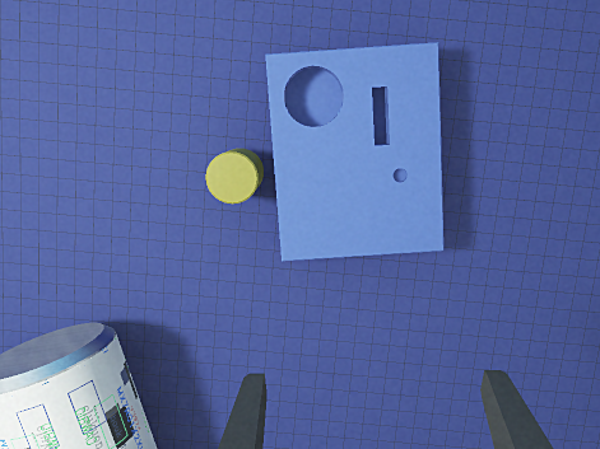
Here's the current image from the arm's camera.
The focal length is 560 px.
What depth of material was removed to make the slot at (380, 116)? about 0.4 inches
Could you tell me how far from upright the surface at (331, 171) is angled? about 90°
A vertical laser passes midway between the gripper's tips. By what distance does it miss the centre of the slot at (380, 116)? about 2.5 inches
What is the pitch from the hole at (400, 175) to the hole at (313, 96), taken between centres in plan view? about 2.1 inches
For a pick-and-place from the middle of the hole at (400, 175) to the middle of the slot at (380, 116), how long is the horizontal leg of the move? about 1.1 inches
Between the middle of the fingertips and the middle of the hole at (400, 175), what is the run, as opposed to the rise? about 1.7 inches
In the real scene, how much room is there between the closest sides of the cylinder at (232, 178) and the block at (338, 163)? about 0.3 inches
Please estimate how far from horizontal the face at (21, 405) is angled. about 5°
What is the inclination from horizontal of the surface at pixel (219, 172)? about 0°
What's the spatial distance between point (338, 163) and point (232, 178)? about 1.9 inches
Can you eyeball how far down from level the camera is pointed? about 79°
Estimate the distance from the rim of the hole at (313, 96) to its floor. about 0.5 inches
